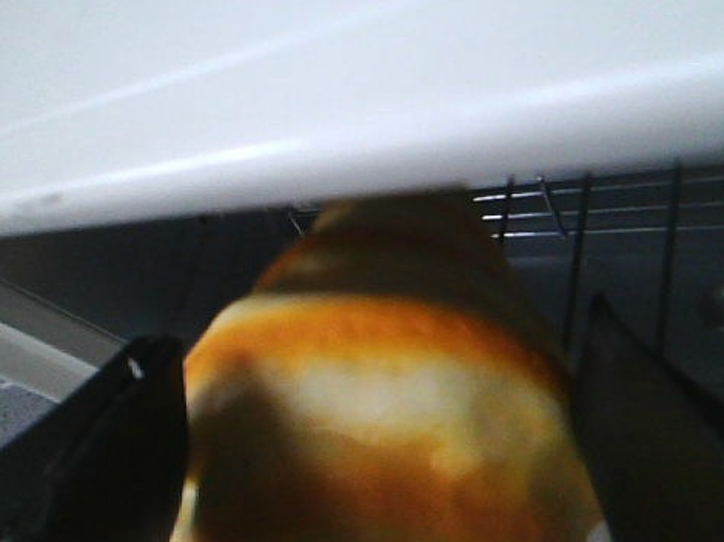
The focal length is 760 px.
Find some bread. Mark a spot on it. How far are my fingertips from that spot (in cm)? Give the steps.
Where the fingertips would meet: pixel (381, 387), depth ~ 11.7 cm
Bread: pixel (378, 398), depth ~ 10.4 cm
Ahead = object depth - fingertip depth = 10.4 - 11.7 = -1.3 cm
Right of the fingertips ~ -0.1 cm
Down from the fingertips ~ -0.2 cm
Distance = sqrt(ahead**2 + right**2 + down**2) = sqrt((-1.3)**2 + (-0.1)**2 + (-0.2)**2) = 1.3 cm
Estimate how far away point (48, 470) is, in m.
0.078
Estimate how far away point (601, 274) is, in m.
0.245
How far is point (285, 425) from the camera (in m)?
0.106
